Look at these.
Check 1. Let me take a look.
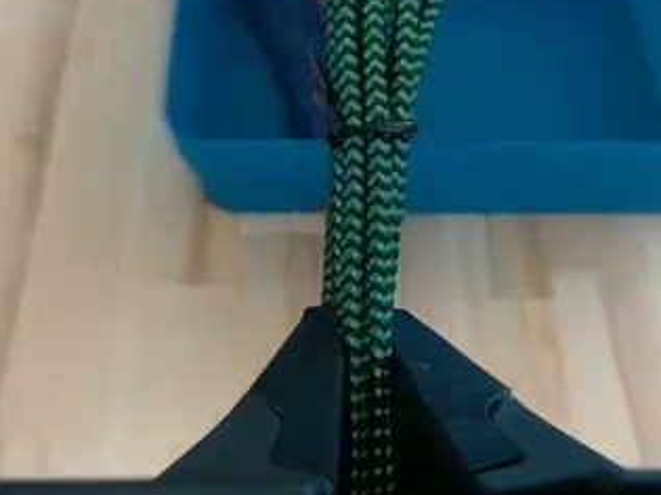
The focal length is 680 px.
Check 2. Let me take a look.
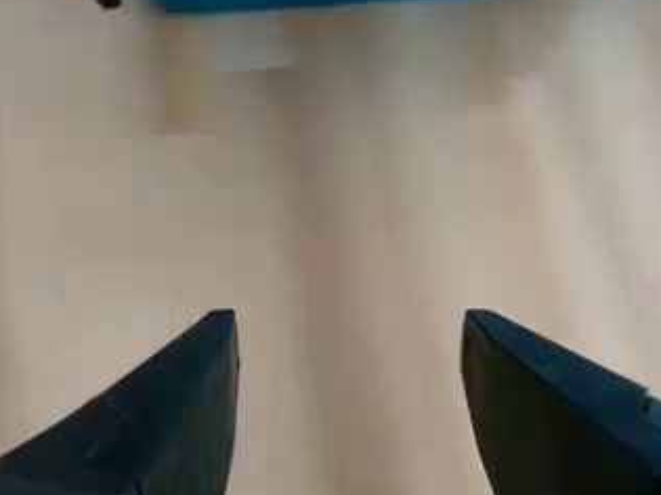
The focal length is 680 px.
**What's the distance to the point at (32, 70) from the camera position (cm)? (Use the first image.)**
About 34.0 centimeters.

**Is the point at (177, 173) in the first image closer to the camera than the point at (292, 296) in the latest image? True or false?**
False.

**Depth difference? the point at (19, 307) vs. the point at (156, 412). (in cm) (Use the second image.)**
About 18.4 centimeters.

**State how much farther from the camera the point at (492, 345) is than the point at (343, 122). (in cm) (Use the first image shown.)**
About 19.4 centimeters.

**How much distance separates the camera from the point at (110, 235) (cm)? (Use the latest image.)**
About 26.8 centimeters.

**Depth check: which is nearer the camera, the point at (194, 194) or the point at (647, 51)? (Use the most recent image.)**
The point at (194, 194).

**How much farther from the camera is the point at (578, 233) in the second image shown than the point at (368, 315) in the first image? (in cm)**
21.6 centimeters.

